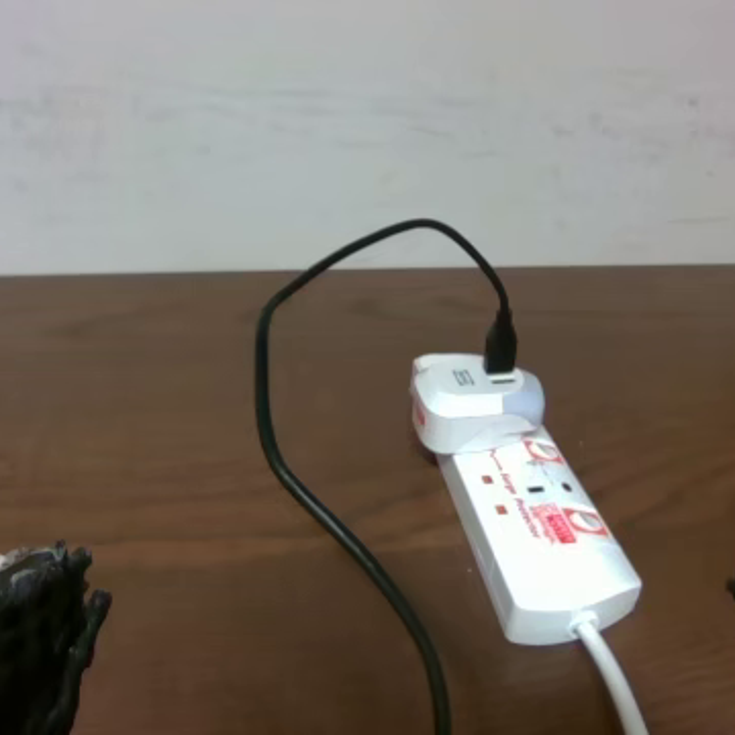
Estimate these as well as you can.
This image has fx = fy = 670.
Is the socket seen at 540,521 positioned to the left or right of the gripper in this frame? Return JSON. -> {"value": "right"}
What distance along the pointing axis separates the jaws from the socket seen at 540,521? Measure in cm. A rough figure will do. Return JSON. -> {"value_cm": 18}
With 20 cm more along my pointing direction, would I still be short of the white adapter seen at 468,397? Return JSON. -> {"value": true}
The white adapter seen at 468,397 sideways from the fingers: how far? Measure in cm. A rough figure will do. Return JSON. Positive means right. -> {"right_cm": 3}
